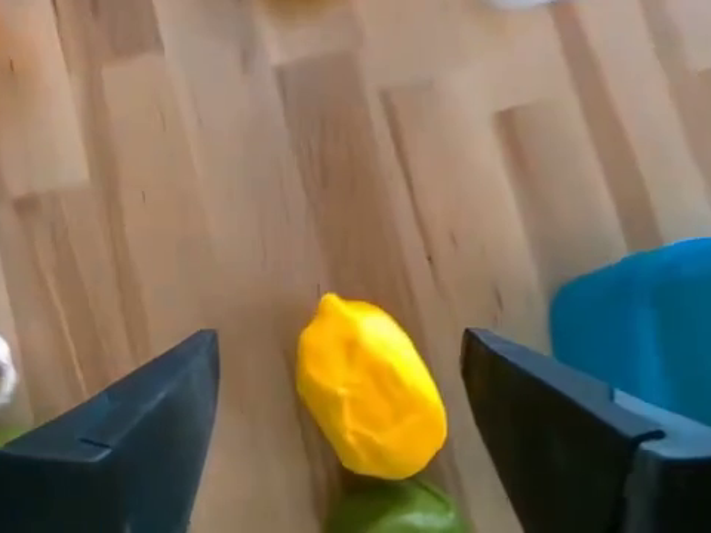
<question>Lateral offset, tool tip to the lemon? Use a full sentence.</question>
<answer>Lining my fingers up with the lemon takes a sideways move of 1.1cm right.</answer>
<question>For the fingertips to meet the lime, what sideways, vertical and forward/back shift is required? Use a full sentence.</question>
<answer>Along the gripper's own axes, the lime is offset from the fingertips by 2.3cm right, 8.4cm down and 3.3cm forward.</answer>
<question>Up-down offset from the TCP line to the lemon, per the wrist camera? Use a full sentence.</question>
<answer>The up/down offset of the lemon from the tool axis, in the end effector's frame, is 3.8cm down.</answer>
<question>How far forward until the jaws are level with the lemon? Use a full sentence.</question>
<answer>In the gripper's forward direction, the gap from the tips to the lemon measures 4.1cm.</answer>
